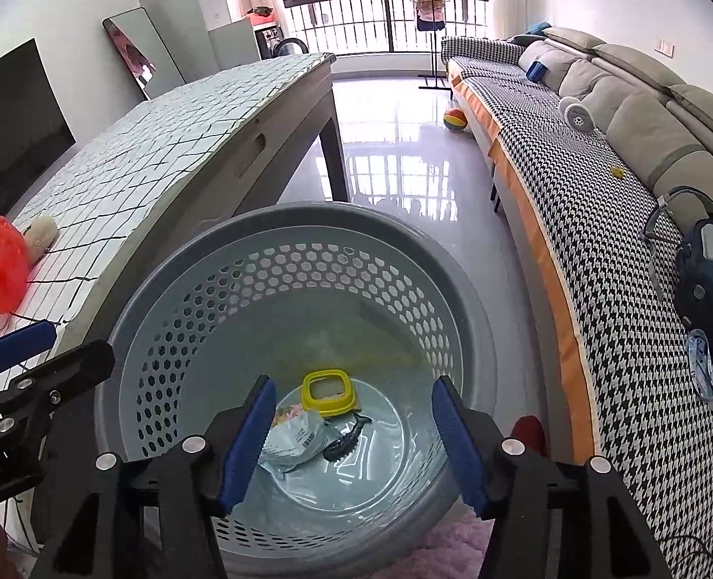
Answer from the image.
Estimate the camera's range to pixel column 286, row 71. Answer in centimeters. 55.8 cm
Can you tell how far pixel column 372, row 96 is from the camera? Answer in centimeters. 255.9 cm
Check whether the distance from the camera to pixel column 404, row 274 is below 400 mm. Yes
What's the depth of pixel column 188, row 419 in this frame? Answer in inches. 9.7 in
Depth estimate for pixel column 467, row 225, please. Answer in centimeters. 128.9 cm
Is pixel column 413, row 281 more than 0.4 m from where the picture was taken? No
